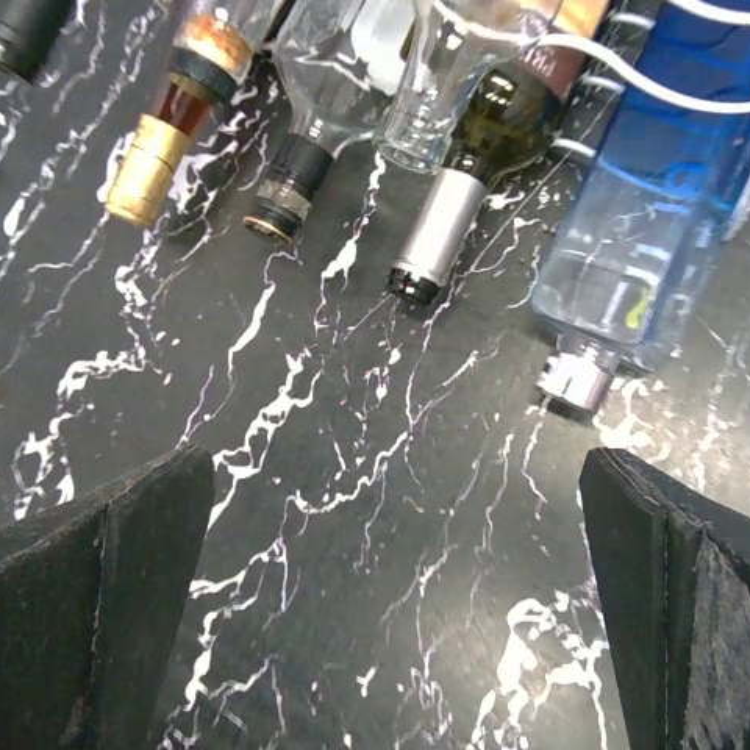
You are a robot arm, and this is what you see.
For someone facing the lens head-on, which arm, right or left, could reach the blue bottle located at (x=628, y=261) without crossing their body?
left

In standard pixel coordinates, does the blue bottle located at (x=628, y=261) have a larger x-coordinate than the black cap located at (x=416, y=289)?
yes

